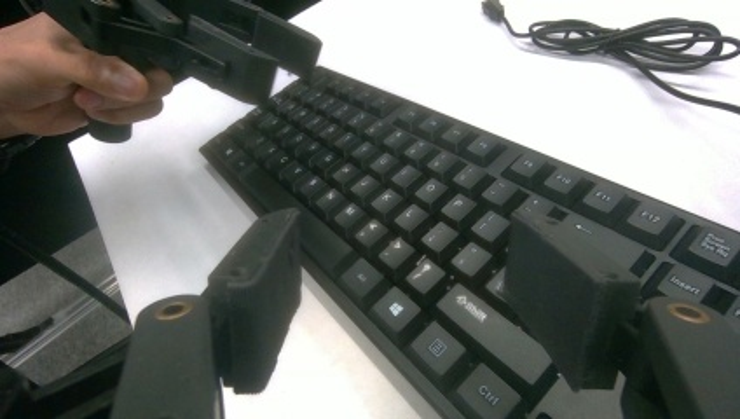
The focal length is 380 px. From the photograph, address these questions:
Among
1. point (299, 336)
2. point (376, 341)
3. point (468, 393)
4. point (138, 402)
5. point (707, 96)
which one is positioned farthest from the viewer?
point (707, 96)

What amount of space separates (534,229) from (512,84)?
223 millimetres

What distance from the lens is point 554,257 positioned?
7.9cm

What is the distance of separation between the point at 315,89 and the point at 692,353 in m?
0.293

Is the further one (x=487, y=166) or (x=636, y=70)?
(x=636, y=70)

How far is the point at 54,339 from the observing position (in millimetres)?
1099

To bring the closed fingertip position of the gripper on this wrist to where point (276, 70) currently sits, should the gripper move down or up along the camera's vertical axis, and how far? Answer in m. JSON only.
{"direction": "up", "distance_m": 0.070}

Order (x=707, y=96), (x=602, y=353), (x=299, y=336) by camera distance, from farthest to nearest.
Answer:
(x=707, y=96), (x=299, y=336), (x=602, y=353)

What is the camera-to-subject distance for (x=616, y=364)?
7.0 cm

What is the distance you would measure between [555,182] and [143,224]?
27.7 cm

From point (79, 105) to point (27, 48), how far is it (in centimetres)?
4.0

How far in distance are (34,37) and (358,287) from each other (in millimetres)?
223

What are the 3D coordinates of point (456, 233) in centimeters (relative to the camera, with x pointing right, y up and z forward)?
(4.0, -1.1, 17.6)

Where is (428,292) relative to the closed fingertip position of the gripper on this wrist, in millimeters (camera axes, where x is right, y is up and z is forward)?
(16, -29, 49)

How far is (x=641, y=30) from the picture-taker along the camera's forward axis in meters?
0.246

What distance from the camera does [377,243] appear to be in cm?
18.7

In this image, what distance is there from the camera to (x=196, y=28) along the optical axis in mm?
164

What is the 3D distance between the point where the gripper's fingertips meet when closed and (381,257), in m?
0.069

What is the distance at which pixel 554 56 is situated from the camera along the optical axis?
0.285 m

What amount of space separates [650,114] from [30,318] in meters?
1.613

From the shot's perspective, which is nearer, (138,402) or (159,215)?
(138,402)

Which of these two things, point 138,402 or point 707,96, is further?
point 707,96

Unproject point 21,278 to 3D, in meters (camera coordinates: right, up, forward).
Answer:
(-1.223, -0.243, 1.325)

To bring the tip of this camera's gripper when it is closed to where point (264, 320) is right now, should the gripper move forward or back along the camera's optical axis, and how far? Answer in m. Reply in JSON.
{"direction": "back", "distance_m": 0.041}

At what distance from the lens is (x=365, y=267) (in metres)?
0.179

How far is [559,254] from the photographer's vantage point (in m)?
0.077

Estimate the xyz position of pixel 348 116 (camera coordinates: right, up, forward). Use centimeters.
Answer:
(-1.5, 6.5, 26.5)
